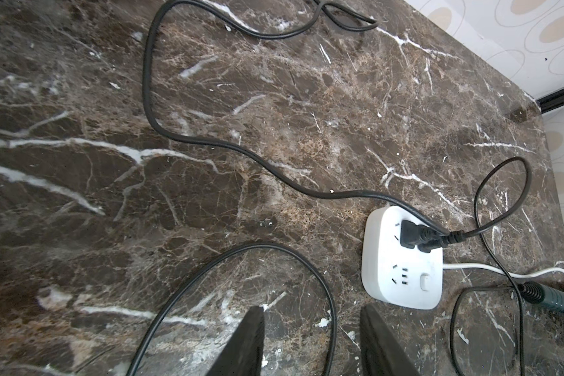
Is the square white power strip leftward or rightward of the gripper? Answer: right
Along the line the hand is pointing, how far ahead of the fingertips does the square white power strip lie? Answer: 11.1 cm
